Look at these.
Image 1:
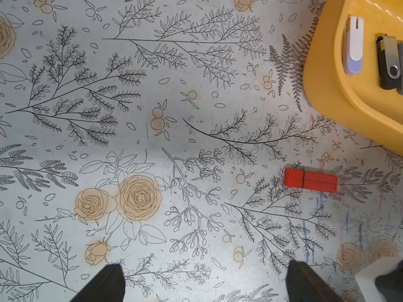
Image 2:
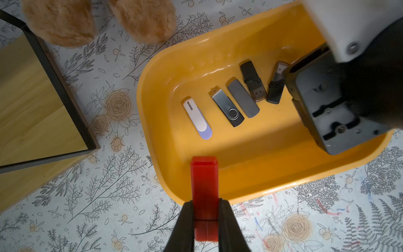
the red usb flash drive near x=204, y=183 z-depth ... 76 millimeters
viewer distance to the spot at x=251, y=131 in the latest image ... 202 millimeters
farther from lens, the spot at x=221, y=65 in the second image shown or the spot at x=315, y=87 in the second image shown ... The spot at x=221, y=65 in the second image shown
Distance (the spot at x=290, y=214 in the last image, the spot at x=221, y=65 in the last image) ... 224 millimeters
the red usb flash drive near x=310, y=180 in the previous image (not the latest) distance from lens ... 227 millimeters
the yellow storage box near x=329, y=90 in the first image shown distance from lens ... 192 millimeters
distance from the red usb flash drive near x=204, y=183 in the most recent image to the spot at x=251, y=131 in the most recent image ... 144 millimeters
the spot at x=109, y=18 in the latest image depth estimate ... 212 millimeters
